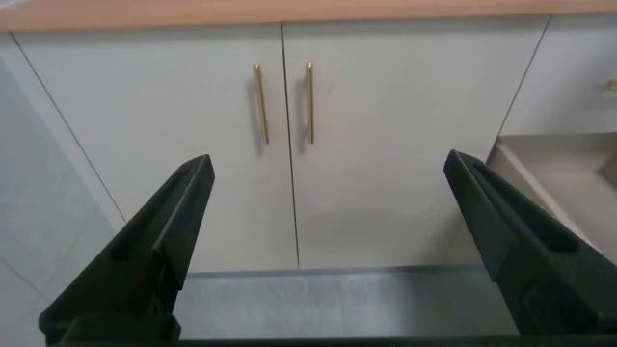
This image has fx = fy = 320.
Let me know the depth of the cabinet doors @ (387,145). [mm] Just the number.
600
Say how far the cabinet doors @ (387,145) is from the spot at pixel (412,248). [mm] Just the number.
356
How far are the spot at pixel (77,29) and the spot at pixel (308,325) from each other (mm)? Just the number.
822
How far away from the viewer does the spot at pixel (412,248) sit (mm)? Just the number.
822
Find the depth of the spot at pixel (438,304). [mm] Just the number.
901
